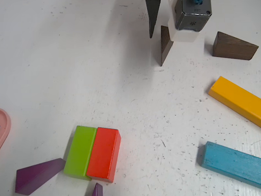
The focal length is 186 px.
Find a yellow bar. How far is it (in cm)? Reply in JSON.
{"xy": [246, 103], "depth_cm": 25.7}
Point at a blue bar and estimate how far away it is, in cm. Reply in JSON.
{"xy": [243, 168], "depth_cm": 21.9}
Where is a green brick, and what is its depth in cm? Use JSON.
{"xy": [80, 152], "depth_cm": 23.8}
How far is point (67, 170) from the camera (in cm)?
23.0
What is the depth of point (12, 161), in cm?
27.6
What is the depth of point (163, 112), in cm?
28.2
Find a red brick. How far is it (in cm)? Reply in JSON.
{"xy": [102, 155], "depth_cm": 23.4}
